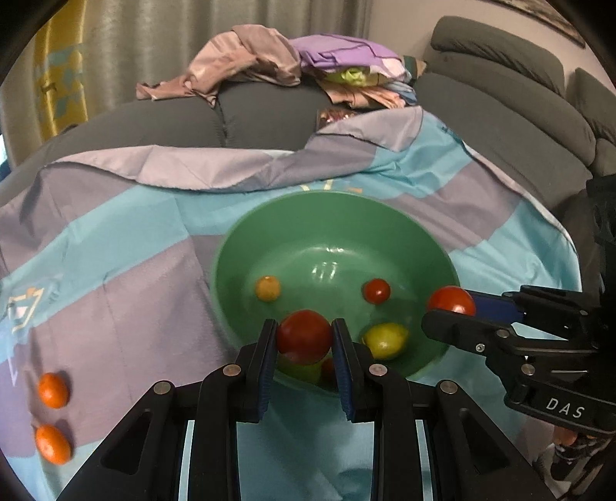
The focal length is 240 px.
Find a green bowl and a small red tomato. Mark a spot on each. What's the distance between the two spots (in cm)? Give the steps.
Green bowl: at (323, 244), depth ≈ 27.4 cm
Small red tomato: at (377, 291), depth ≈ 23.4 cm
Difference across the image ≈ 7.3 cm
Depth difference = 27.4 - 23.4 = 4.0 cm
Distance = √(difference across the image² + depth difference²) = √(7.3² + 4.0²) = 8.3 cm
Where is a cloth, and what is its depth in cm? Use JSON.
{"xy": [110, 244], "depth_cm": 27.9}
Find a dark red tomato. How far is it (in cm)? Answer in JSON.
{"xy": [304, 338], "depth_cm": 10.5}
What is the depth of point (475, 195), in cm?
43.1
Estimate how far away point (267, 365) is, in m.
0.085
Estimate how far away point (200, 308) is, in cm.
19.8
